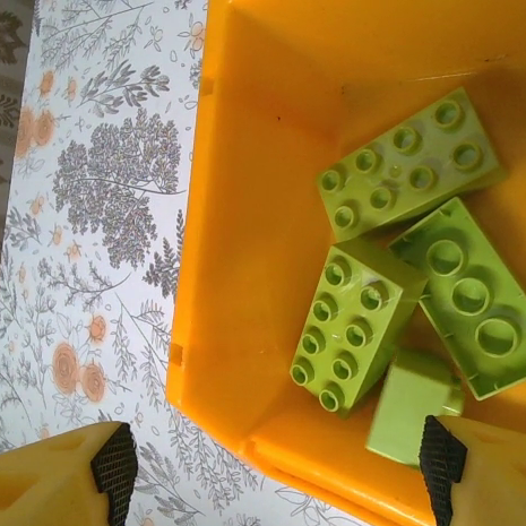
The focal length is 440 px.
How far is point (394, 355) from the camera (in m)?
0.16
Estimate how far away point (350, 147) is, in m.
0.19
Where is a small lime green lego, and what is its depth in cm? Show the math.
Position in the image: (434, 157)
Endpoints: (326, 207), (484, 131)
Size in the image = sqrt((484 - 326)^2 + (207 - 131)^2) = 175 px
Actual size ≈ 6.2 cm
Distance = focal length * actual size / size in the image = 440 * 6.2 / 175 = 15.6 cm
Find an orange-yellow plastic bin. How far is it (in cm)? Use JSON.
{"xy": [307, 79], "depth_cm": 17.5}
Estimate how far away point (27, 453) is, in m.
0.07
